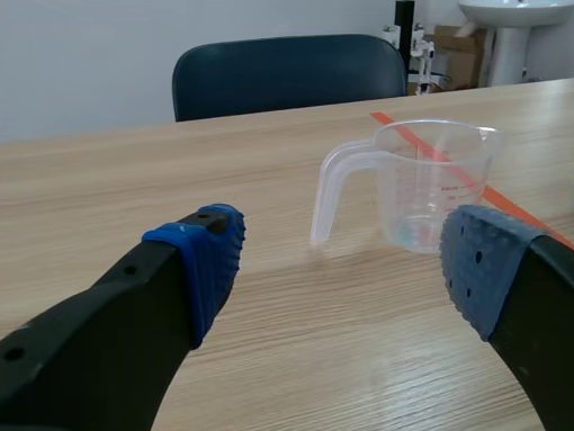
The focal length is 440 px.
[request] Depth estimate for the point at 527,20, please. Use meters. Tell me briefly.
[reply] The camera sees the point at 527,20 at a depth of 2.090 meters.
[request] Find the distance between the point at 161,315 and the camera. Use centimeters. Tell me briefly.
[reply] Seen from the camera, the point at 161,315 lies at a depth of 9.7 centimeters.
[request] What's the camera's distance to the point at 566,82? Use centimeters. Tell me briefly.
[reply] In camera coordinates, the point at 566,82 has a depth of 78.6 centimeters.
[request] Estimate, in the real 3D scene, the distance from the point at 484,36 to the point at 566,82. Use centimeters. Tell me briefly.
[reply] The point at 484,36 and the point at 566,82 sit about 189.9 centimeters from each other.
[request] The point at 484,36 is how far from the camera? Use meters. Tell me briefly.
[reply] The point at 484,36 lies at roughly 2.430 meters from the camera.
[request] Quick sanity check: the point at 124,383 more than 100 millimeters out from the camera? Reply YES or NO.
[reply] NO
